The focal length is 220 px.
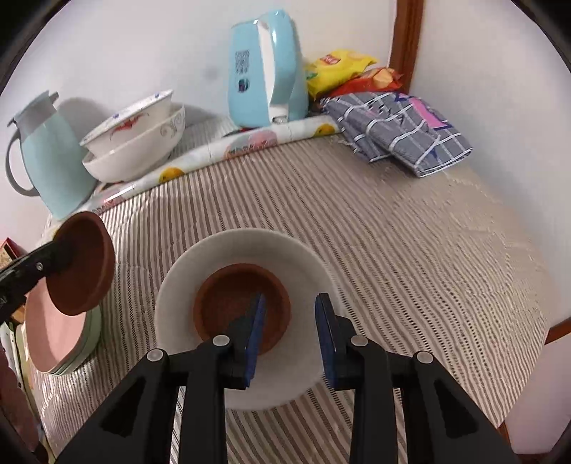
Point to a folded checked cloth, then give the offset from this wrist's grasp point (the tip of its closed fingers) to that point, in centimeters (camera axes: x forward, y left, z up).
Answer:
(396, 132), offset (14.0, -15.7, 20.1)

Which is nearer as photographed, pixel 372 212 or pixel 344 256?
pixel 344 256

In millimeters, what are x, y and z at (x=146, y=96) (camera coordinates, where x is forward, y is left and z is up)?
(289, 283, 288)

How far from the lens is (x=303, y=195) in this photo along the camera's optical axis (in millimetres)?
260

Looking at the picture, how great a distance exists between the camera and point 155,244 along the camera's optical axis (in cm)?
22.3

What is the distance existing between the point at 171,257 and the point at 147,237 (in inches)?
2.06

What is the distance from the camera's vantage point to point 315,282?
148 mm

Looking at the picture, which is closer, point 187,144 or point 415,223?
point 415,223

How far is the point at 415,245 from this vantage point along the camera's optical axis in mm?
221

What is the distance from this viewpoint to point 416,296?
0.189 meters

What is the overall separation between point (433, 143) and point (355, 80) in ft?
0.654

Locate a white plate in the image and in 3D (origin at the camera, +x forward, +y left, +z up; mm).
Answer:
[307, 271], at (152, -12, -20)

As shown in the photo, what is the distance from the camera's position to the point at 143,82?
0.862 feet

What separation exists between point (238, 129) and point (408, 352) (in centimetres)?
41.9

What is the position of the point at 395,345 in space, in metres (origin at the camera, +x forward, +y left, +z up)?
(0.164, -0.094, -0.091)

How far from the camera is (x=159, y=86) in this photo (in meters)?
0.288

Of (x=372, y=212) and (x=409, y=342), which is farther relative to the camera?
(x=372, y=212)

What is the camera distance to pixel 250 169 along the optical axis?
289mm

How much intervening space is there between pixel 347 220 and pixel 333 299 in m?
0.128
